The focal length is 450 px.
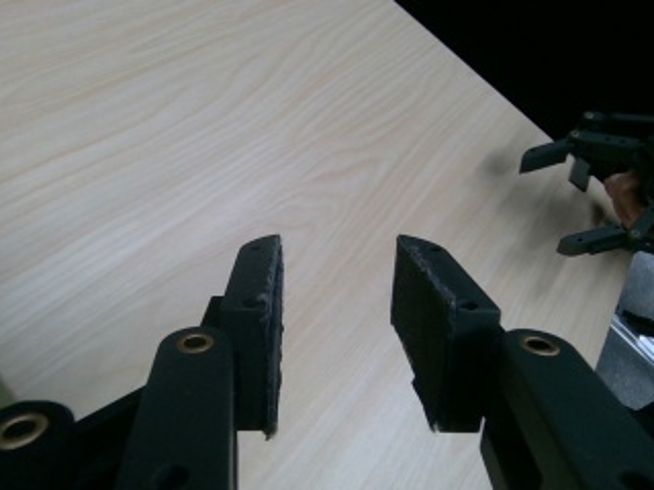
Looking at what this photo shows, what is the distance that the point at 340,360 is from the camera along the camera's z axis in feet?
0.900

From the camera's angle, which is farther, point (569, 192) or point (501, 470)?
point (569, 192)

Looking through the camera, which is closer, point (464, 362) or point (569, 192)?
point (464, 362)

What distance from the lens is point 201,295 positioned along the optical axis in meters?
0.257

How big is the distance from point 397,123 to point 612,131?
0.175 meters

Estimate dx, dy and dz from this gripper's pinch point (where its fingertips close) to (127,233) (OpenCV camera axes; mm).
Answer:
(-121, -14, 141)

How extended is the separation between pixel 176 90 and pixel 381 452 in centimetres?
28.0

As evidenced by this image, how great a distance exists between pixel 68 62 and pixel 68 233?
13.4cm

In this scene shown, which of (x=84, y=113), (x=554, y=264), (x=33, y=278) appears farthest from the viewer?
(x=554, y=264)

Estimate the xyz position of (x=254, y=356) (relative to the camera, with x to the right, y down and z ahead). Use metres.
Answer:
(-0.013, 0.019, 0.076)

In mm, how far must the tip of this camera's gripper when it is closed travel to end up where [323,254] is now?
192

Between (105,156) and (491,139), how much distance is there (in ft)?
1.155

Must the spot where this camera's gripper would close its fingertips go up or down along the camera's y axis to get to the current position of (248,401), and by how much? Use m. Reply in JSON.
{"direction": "down", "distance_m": 0.020}

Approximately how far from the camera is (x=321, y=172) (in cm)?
34.0

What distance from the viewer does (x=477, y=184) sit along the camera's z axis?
406mm

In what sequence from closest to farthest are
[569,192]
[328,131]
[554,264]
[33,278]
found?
[33,278] → [328,131] → [554,264] → [569,192]

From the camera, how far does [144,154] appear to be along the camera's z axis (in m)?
0.285

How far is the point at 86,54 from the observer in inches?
11.92

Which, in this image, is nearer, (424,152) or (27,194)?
(27,194)

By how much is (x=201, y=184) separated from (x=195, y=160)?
0.065ft

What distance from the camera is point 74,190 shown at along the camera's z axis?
25.4 cm

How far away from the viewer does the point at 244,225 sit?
0.952 ft

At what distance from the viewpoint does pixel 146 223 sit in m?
0.263

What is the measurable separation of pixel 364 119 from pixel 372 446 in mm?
262

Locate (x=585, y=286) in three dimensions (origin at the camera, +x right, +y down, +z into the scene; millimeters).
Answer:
(224, 36, 397)

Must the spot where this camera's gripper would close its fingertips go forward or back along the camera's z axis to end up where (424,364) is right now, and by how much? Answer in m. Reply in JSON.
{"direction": "back", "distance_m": 0.026}

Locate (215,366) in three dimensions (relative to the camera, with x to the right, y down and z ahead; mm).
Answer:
(-17, 18, 65)
